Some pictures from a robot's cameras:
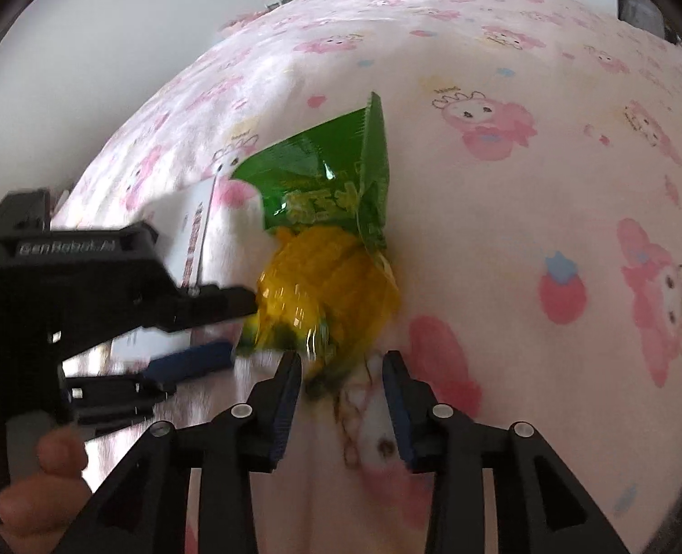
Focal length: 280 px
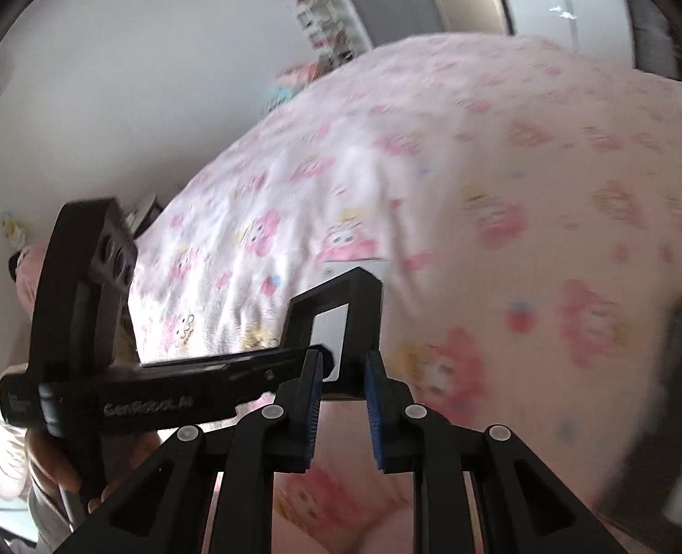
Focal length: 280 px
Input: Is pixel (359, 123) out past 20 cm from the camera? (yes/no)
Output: Yes.
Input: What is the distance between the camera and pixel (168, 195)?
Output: 158 cm.
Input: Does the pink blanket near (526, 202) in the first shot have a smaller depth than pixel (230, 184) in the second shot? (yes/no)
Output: Yes.
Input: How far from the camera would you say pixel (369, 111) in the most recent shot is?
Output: 53 cm.
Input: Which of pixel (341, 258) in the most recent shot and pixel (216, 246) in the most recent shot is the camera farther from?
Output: Pixel (216, 246) in the most recent shot.
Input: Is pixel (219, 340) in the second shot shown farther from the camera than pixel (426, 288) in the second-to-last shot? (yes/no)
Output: Yes.
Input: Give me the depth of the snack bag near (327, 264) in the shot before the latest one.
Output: 11 cm.
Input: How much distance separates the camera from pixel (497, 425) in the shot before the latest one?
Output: 9 cm.
